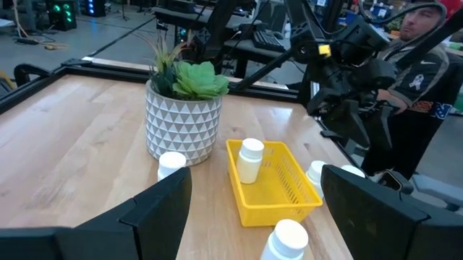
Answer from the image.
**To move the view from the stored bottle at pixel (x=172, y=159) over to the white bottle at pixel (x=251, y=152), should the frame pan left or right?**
Right.

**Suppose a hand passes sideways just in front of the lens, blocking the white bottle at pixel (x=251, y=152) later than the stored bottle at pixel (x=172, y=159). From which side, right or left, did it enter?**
Left.

